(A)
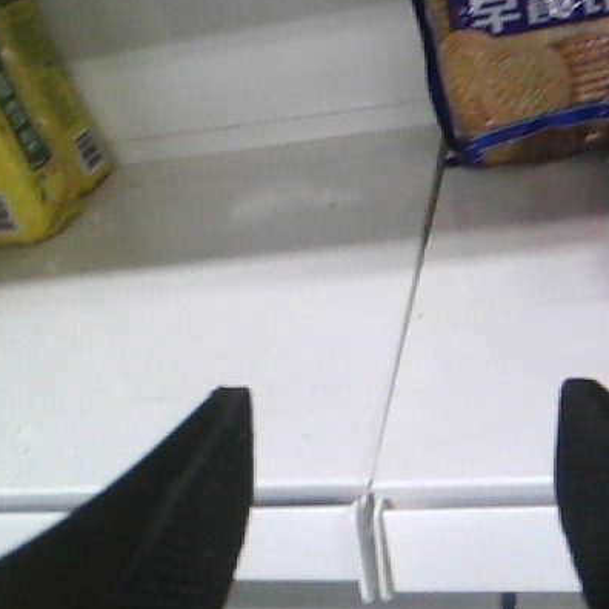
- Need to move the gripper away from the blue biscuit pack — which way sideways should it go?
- left
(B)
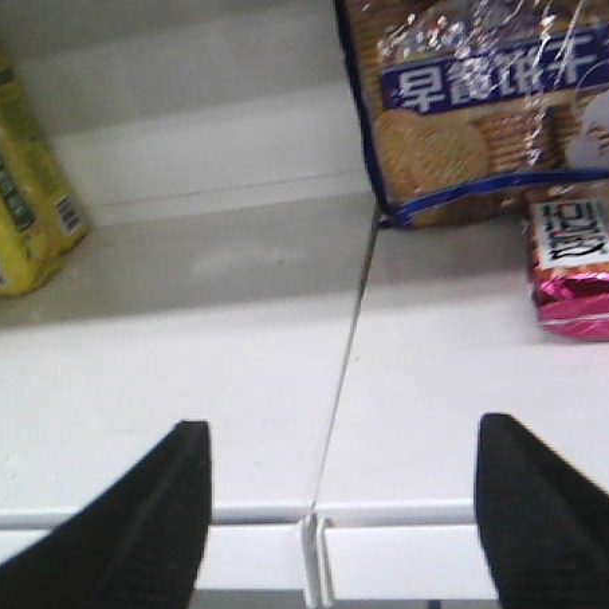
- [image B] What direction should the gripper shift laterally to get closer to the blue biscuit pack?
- right
